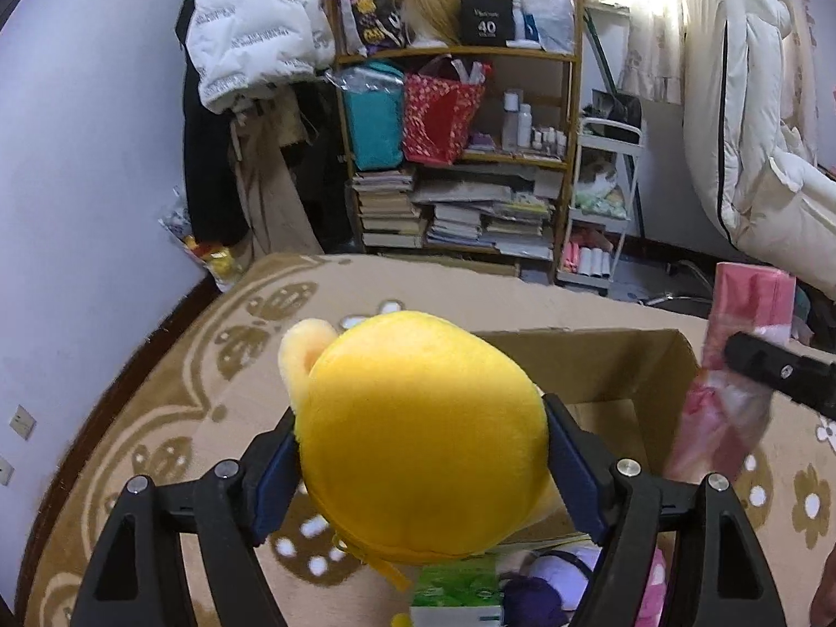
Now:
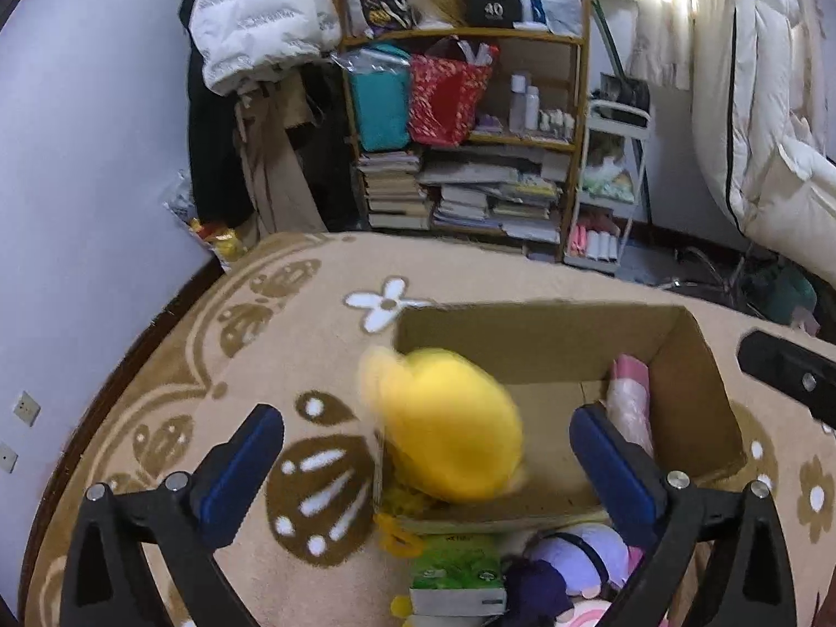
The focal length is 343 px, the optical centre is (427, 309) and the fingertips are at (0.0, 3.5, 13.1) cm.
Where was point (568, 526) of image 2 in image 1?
[563, 544]
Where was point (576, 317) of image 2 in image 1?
[570, 344]
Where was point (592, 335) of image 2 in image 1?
[587, 362]
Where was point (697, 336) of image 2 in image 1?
[690, 359]
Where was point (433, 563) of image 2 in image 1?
[432, 581]
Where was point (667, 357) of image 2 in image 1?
[660, 380]
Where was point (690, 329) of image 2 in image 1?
[684, 352]
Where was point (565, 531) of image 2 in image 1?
[561, 550]
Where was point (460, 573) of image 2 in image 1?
[458, 591]
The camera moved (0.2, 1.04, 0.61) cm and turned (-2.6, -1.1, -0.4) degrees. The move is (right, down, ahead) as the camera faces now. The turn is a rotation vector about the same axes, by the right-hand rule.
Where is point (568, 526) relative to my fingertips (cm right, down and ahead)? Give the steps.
Match in image 1: (563, 544)
Lens distortion: too large to triangulate
Estimated depth ≈ 19.4 cm
Right of the camera ≈ 10.1 cm
Down from the camera ≈ 15.6 cm
Offset = (right, down, depth) − fingertips = (10.1, 15.6, 19.4) − (0.0, 3.5, 13.1) = (10.1, 12.1, 6.3) cm
Between the fingers? no
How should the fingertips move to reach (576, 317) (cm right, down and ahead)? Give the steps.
Match in image 1: (570, 344)
Lens distortion: too large to triangulate
Estimated depth ≈ 24.1 cm
Right of the camera ≈ 11.3 cm
Down from the camera ≈ 0.6 cm
Offset = (right, down, depth) − fingertips = (11.3, 0.6, 24.1) − (0.0, 3.5, 13.1) = (11.3, -2.9, 11.0) cm
Between the fingers? no
